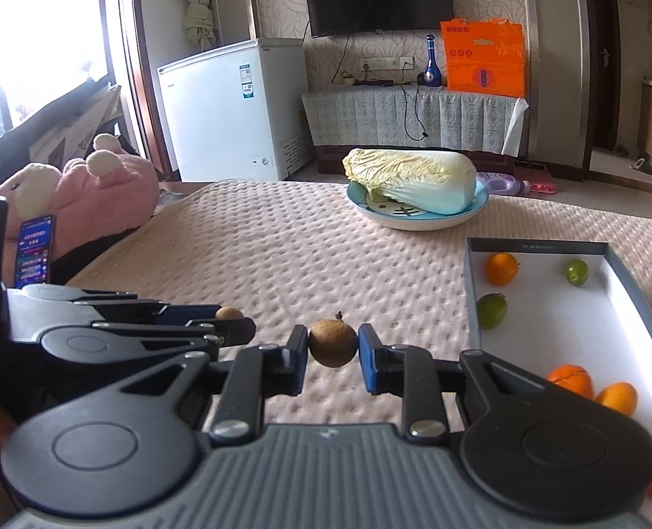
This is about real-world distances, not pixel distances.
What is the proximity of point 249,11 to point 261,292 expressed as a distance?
242.5 centimetres

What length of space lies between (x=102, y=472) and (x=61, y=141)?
127.9 centimetres

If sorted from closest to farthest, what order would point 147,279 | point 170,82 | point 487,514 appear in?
point 487,514
point 147,279
point 170,82

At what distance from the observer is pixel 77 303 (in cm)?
16.3

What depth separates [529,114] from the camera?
5.175ft

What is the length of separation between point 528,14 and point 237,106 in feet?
5.87

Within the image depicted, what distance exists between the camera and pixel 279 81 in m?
1.68

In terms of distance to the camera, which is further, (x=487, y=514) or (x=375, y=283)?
(x=375, y=283)

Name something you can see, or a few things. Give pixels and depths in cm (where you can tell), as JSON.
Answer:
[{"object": "lit phone", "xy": [34, 248]}, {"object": "white freezer", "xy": [231, 109], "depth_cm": 170.7}, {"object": "pink plush toy", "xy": [100, 194], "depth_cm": 43.8}, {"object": "grey box", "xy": [472, 289], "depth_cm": 25.1}]

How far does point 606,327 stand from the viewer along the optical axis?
228 mm

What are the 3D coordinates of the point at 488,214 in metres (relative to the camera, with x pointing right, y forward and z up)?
(0.227, 0.427, 0.068)

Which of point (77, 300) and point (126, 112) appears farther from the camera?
point (126, 112)

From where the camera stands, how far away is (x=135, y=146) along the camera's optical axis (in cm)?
203.7

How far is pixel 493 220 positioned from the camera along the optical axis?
16.31 inches

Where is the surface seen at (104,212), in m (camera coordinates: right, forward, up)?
(-0.346, 0.437, 0.077)

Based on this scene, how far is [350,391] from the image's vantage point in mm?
237

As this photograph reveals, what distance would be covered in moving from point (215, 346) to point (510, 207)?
17.70 inches

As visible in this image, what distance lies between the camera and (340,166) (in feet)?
6.27
